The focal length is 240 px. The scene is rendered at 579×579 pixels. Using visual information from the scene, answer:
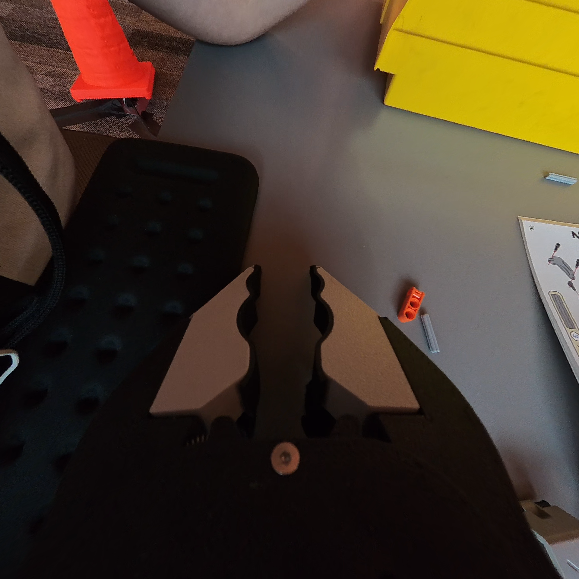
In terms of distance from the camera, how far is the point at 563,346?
150 mm

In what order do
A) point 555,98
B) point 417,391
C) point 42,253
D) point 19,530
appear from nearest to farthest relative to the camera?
point 417,391 < point 19,530 < point 42,253 < point 555,98

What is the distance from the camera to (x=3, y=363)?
10.8 centimetres

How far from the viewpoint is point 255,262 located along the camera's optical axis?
158 mm

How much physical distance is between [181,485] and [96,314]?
0.352ft

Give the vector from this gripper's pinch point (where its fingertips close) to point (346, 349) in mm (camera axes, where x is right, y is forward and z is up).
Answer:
(20, -73, -33)

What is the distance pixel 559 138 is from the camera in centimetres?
20.3

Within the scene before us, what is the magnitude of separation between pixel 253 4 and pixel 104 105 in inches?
48.21

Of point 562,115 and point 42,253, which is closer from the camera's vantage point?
point 42,253

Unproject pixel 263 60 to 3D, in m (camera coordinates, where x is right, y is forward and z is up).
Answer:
(-0.023, 0.216, 0.203)

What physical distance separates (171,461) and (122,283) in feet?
0.344

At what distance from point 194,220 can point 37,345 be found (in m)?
0.095

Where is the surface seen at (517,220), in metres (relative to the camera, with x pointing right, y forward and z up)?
(0.175, 0.186, 0.053)

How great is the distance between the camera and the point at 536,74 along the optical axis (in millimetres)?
166

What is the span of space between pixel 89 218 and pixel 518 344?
0.270 m

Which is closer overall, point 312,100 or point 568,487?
point 568,487

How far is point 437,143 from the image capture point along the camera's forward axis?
8.02 inches

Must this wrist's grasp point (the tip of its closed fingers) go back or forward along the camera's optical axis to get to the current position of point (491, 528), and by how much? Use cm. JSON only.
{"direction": "back", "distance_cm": 10.9}

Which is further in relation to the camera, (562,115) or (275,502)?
(562,115)

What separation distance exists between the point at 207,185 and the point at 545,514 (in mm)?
249

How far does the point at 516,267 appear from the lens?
0.569ft

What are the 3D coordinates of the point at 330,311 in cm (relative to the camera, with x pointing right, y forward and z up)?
(1.6, 9.7, -0.9)

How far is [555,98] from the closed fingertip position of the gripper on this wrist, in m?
0.233

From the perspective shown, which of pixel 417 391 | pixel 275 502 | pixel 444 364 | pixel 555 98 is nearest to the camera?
pixel 275 502

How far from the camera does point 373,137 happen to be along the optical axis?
0.200 metres

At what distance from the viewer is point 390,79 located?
196mm

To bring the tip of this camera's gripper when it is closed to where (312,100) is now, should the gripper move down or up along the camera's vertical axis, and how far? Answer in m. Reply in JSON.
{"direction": "up", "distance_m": 0.147}
